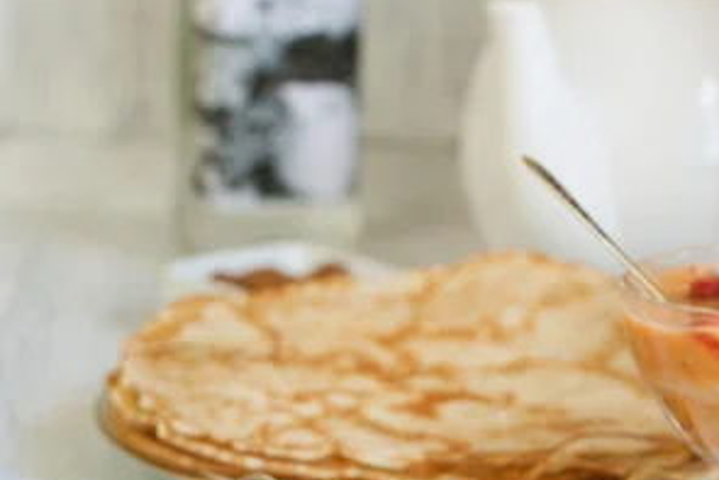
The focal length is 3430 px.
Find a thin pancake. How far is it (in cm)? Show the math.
Position in the image: (403, 386)
Edge pixels: (110, 381), (642, 391)
Size in pixels = sqrt((642 - 110)**2 + (391 - 381)**2) = 532 px
Real size ~ 19.0 cm
Depth = focal length * real size / size in pixels = 3430 * 19.0 / 532 = 122.5 cm
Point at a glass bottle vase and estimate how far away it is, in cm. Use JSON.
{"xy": [269, 37], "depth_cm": 147.5}
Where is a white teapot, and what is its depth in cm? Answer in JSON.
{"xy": [676, 91], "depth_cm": 139.6}
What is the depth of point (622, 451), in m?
1.16
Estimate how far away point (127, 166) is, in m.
1.68
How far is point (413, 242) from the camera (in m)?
1.54
